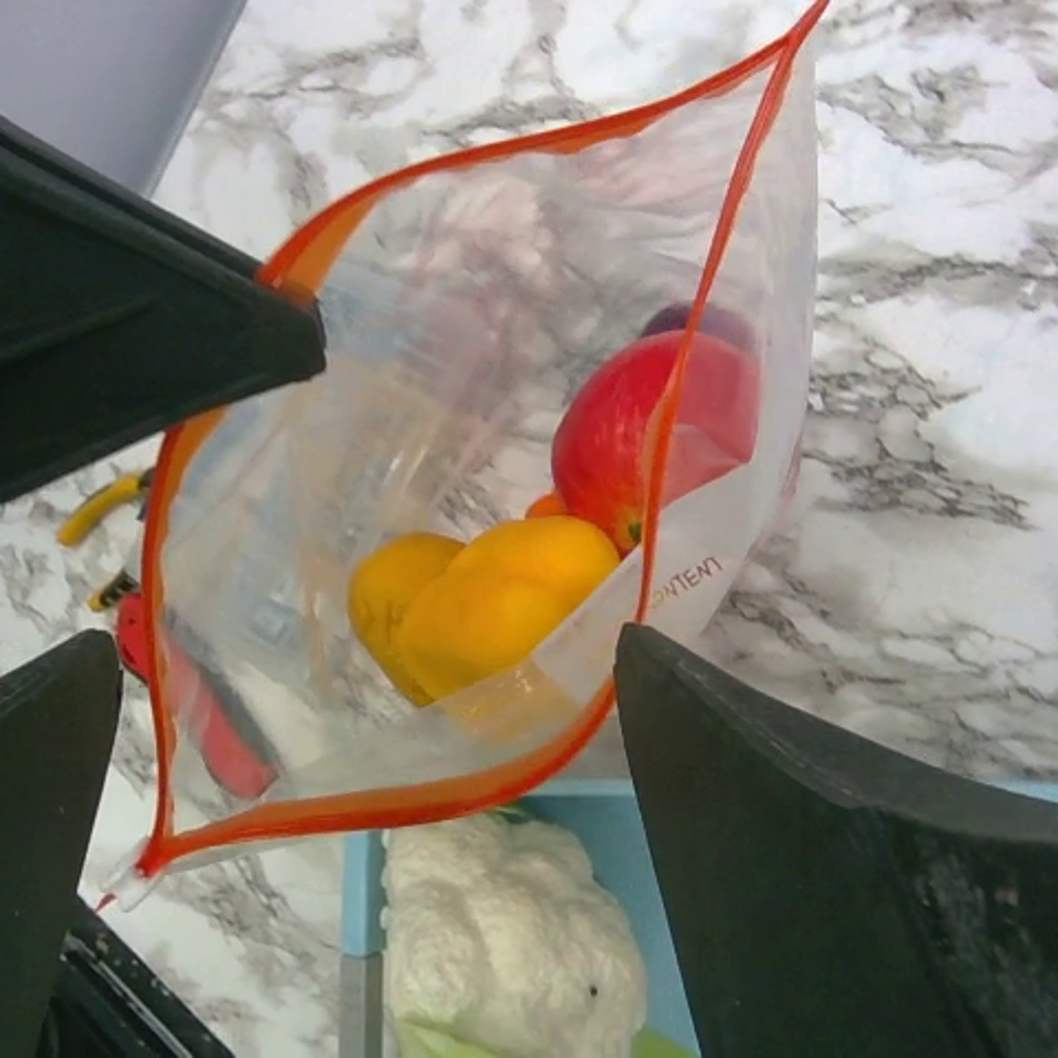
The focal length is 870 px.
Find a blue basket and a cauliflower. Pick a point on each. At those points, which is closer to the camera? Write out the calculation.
Blue basket: at (627, 871), depth ~ 35.4 cm
Cauliflower: at (510, 953), depth ~ 27.3 cm
Compare the depths: 27.3 < 35.4
Closer: cauliflower
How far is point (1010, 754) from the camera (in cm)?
30.6
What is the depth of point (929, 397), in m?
0.344
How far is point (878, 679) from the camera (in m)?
0.331
